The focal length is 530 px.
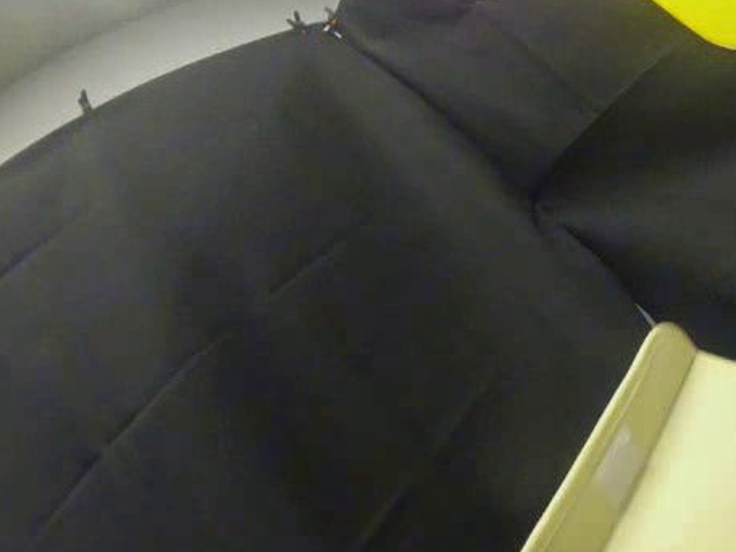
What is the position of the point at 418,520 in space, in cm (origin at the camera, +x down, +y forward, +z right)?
(37.2, 64.3, 5.0)

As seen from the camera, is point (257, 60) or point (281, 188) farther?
point (257, 60)

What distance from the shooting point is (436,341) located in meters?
0.791

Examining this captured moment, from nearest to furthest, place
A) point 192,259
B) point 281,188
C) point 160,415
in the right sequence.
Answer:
point 160,415
point 192,259
point 281,188

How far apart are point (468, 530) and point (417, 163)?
707mm

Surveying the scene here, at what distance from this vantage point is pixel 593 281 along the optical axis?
3.136 ft

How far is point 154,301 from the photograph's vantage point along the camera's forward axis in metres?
0.699

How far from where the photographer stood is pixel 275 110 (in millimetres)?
924

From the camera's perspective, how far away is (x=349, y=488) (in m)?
0.644

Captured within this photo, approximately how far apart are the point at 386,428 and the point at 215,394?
0.242m

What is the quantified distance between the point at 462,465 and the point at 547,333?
12.37 inches

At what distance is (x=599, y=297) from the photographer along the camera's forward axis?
0.944 meters

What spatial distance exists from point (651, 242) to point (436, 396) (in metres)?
0.541

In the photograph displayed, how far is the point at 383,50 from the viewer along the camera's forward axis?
3.525ft

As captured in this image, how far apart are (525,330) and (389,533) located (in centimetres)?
44.2

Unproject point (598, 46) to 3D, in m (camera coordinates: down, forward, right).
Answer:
(-0.470, 0.770, 0.332)

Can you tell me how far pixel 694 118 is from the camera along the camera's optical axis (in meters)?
0.717

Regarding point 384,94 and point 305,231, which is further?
point 384,94

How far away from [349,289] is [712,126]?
642 millimetres

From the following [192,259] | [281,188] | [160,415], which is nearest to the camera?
[160,415]

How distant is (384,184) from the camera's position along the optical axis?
2.979ft

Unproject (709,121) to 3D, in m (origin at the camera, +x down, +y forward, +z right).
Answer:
(-0.319, 0.699, 0.505)

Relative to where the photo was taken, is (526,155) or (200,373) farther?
(526,155)
